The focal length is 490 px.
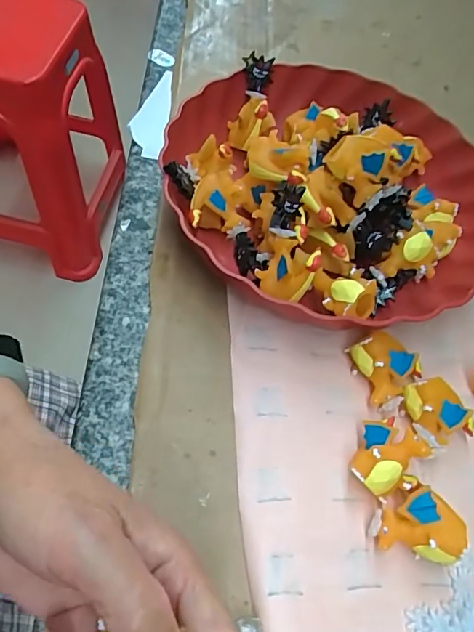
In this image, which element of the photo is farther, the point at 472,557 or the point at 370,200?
the point at 370,200

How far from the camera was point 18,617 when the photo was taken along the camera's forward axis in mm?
302

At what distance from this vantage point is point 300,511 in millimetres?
269

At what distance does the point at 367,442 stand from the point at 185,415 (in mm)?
107

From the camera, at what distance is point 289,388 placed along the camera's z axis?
1.008 ft

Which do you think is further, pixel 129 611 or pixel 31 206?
pixel 31 206

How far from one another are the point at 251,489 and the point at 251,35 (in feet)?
1.462

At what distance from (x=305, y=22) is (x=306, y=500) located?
0.498m

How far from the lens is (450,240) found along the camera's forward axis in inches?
13.53

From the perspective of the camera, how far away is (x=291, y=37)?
19.93 inches

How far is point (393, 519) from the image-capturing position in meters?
0.260

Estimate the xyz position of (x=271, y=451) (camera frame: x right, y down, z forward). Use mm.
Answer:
(20, 79, 286)

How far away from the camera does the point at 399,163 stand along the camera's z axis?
0.328m

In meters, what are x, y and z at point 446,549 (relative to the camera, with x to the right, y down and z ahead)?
(0.105, 0.117, 0.245)

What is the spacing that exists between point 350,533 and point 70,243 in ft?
3.288

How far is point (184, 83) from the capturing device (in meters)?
0.449

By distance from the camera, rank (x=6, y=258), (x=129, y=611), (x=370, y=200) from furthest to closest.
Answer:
(x=6, y=258) → (x=370, y=200) → (x=129, y=611)

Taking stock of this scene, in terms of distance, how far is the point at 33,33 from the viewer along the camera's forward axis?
92.1 centimetres

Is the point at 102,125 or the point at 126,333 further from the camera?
the point at 102,125

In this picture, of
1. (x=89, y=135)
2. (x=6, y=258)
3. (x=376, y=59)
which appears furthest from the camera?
(x=89, y=135)

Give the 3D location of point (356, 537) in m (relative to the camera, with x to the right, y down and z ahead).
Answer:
(0.066, 0.122, 0.268)

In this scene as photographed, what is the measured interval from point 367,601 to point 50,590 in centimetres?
15.7

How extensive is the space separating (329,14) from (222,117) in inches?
9.40
